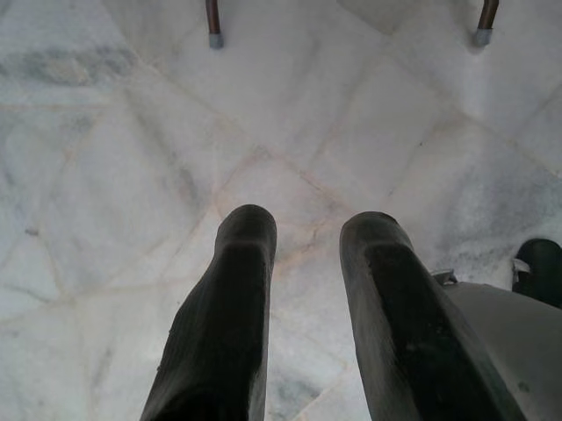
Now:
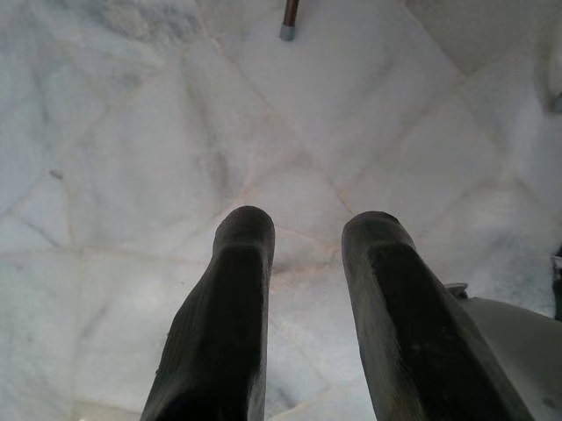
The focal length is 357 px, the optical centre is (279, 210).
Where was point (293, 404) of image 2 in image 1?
[317, 393]
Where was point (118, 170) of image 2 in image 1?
[90, 211]
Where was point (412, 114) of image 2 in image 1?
[350, 83]
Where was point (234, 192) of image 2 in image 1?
[205, 201]
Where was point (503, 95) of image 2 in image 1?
[428, 43]
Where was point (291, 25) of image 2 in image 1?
[218, 33]
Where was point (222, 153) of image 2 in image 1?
[185, 168]
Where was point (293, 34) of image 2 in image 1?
[222, 41]
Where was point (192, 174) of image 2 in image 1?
[161, 195]
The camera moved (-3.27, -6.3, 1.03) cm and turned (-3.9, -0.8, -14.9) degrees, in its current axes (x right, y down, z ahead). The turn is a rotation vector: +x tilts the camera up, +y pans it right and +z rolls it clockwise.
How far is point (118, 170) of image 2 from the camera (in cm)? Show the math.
Match in image 1: (90, 211)
Lens distortion: small
Without the rotation = (90, 211) rotated by (3.9, 0.8, 14.9) degrees = (104, 139)
Disparity in y = 139 - 170 = -31 px
Pixels from centre = 139 - 210 = -71 px
Depth = (focal length * move down - pixels from centre * move ahead) / disparity = (357 * (-6.3) - (-71) * 1.03) / (-31) = (-2249.1 - (-73.13)) / (-31) = -2175.97 / (-31) = 70.2 cm
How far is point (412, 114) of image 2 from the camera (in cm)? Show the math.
Match in image 1: (350, 83)
Lens distortion: small
Without the rotation = (350, 83) rotated by (3.9, 0.8, 14.9) degrees = (391, 79)
Disparity in y = 79 - 114 = -35 px
Pixels from centre = 79 - 210 = -131 px
Depth = (focal length * move down - pixels from centre * move ahead) / disparity = (357 * (-6.3) - (-131) * 1.03) / (-35) = (-2249.1 - (-134.93)) / (-35) = -2114.17 / (-35) = 60.4 cm
